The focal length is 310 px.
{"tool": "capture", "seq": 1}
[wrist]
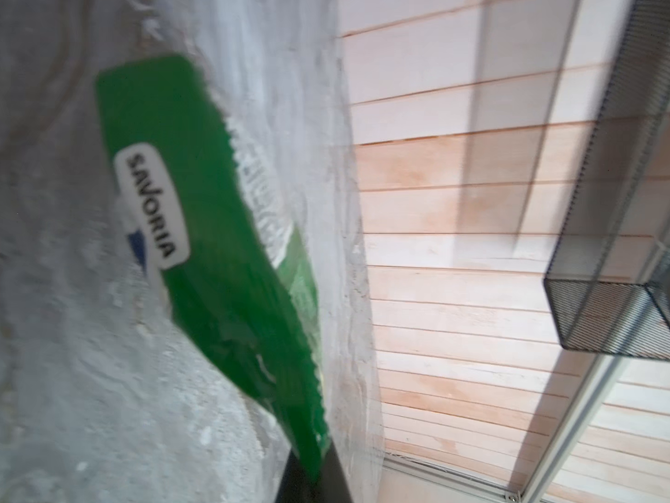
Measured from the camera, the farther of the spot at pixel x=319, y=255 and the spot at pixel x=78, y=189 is the spot at pixel x=319, y=255.
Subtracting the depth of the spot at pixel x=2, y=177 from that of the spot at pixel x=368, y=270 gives 0.481 meters.
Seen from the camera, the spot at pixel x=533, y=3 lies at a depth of 0.333 meters.
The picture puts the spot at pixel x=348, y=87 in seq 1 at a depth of 0.410 meters.
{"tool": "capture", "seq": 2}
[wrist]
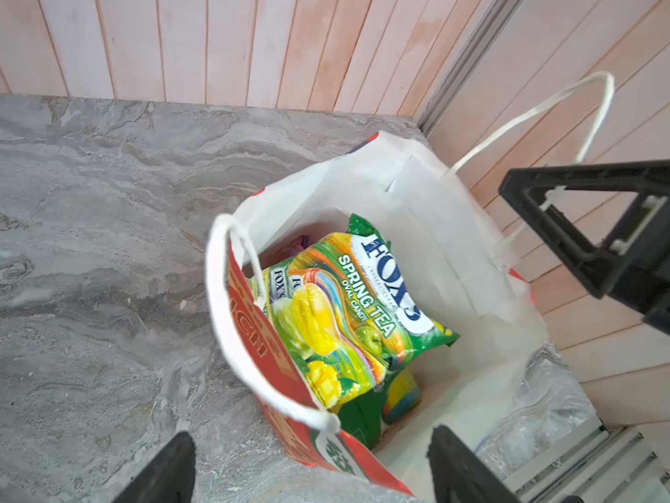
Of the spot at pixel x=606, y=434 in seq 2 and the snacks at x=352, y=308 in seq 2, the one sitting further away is the spot at pixel x=606, y=434 in seq 2.
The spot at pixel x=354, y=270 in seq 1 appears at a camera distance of 0.487 meters.
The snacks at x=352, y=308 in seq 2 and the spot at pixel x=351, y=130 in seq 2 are 0.553 meters apart.
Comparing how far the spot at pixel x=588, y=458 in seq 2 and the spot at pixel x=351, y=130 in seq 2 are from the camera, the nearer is the spot at pixel x=588, y=458 in seq 2.
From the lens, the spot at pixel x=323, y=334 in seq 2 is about 0.219 meters away.
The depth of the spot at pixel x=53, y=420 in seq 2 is 0.278 meters.
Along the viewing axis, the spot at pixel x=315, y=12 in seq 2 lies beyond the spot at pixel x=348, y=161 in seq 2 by 0.302 meters.
